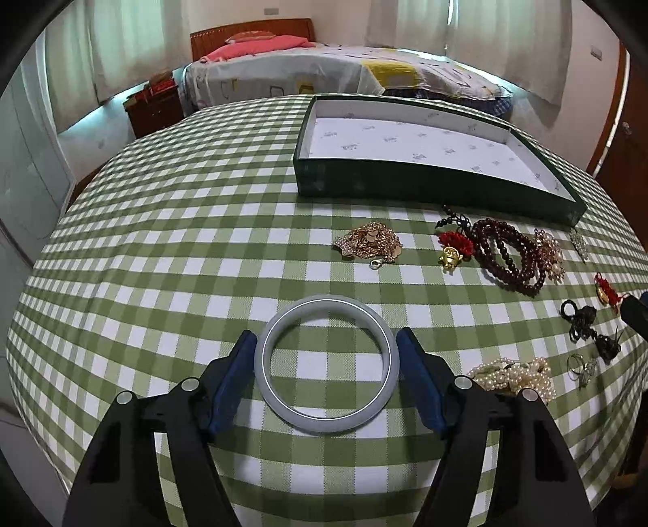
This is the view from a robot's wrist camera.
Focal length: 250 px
**Please tell me the depth of pixel [272, 154] as seen from the camera.**
24.1 centimetres

**Is pixel [151, 208] farther from the camera than pixel [323, 230], or is it the other way around?**
pixel [151, 208]

**Looking at this photo, what's the depth of pixel [282, 118]?**
31.8 centimetres

**Depth of pixel [485, 178] from the viewer?**
16.2 centimetres

**what depth is pixel [187, 133] at**
31.9 centimetres

**What distance separates pixel [393, 192] from the camera?**
18.7 centimetres

